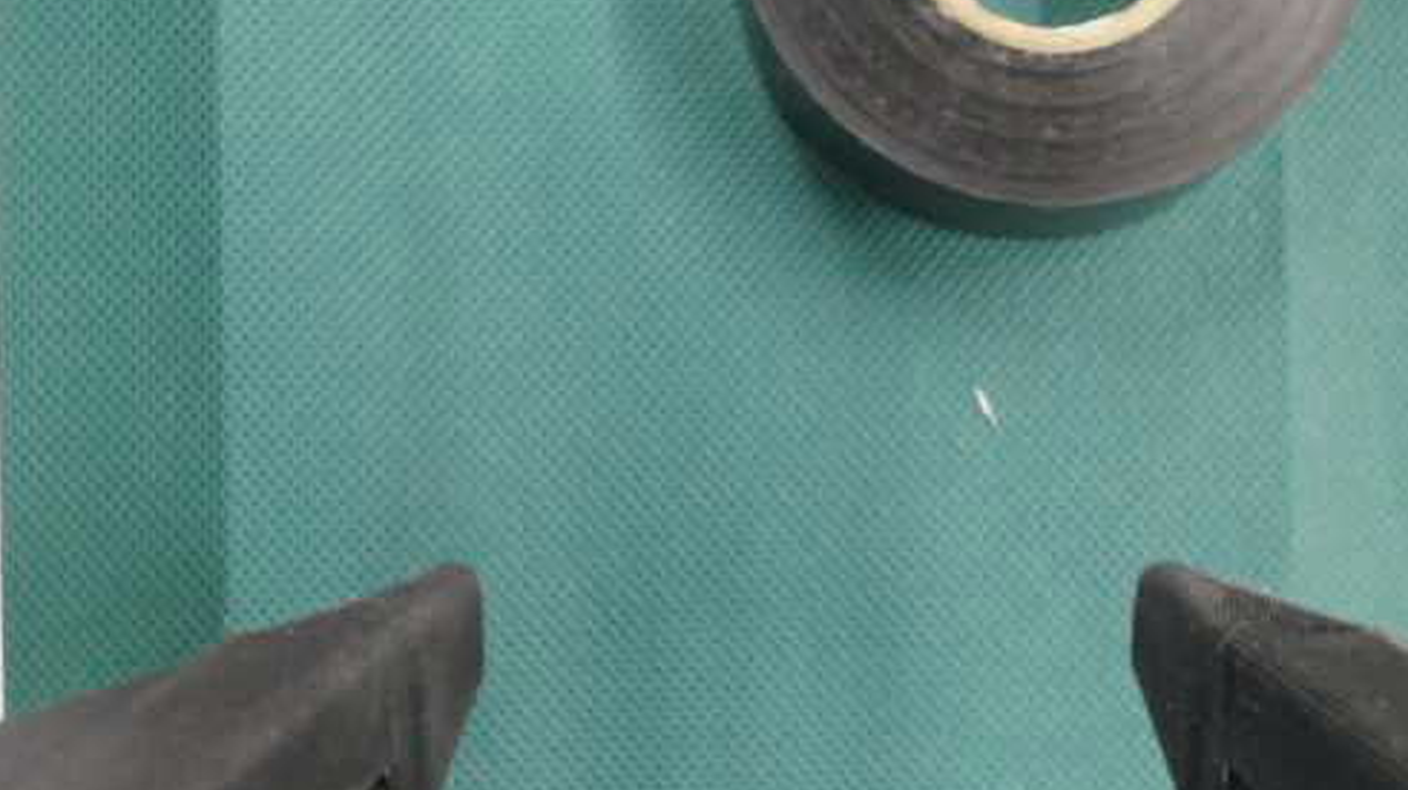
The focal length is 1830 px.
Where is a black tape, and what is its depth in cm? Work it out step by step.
Pixel: (984, 133)
Edges: (757, 48), (1334, 48)
Size in the image = 1334 - 757 = 577 px
Real size ≈ 6.3 cm
Depth = focal length × real size / size in the image = 1830 × 6.3 / 577 = 20.0 cm
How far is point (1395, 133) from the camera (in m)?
0.216
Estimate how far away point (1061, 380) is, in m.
0.213
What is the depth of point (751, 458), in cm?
21.2
